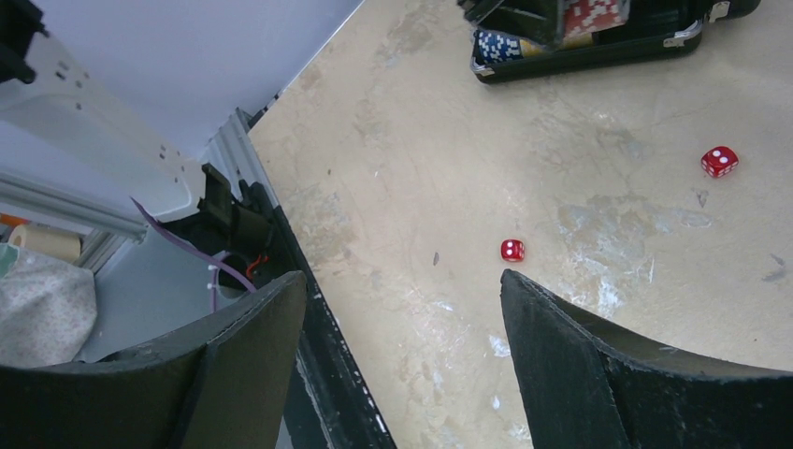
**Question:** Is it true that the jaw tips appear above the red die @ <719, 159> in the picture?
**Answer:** No.

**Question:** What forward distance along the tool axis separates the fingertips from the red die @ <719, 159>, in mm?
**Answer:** ~166 millimetres.

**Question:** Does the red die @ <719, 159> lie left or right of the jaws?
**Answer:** Right.

